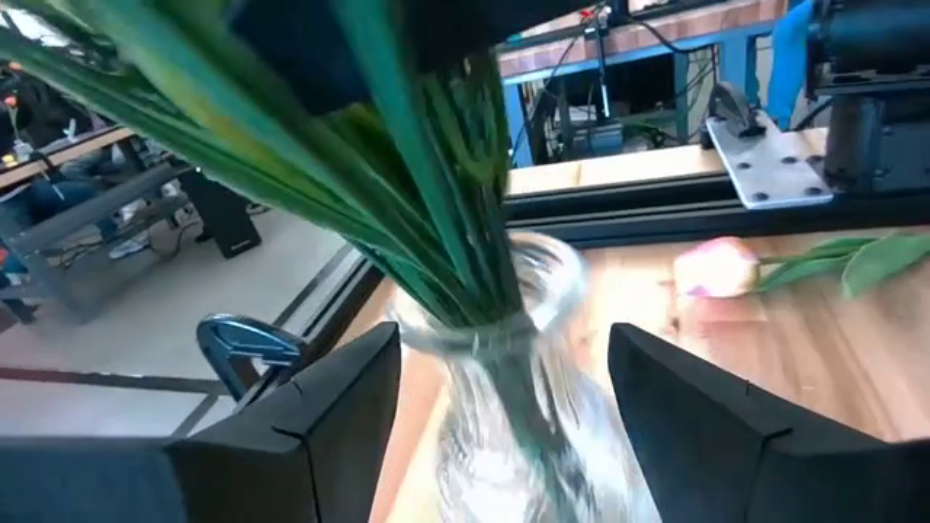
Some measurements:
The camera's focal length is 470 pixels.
> One statement says the green leaf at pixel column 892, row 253 is right of the image centre; another says it is left. Which should be accepted, the first or the second?
A) the first
B) the second
A
> If I widen the canvas only on the side where the green leaf lies relative to the gripper, do I extend the right or left edge?
A) right
B) left
A
